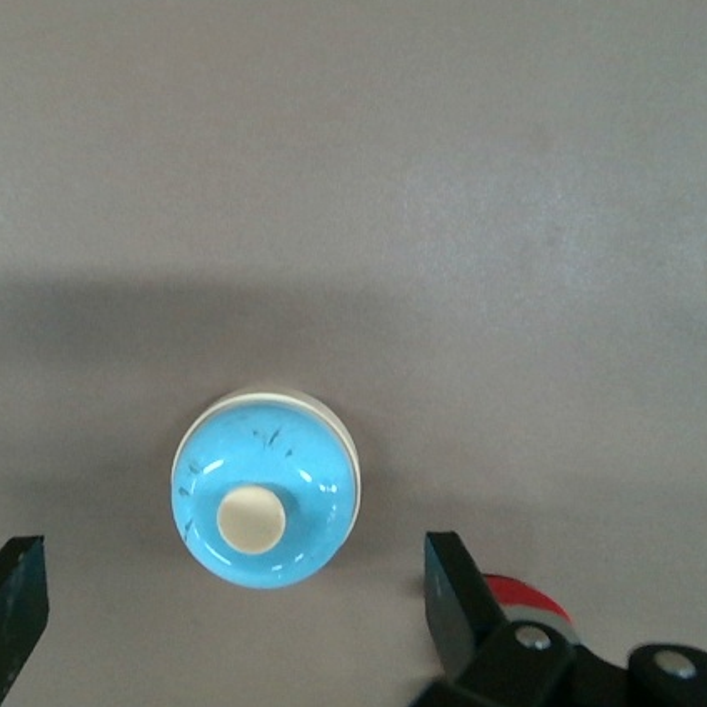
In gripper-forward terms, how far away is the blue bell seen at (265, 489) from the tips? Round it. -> 0.02 m
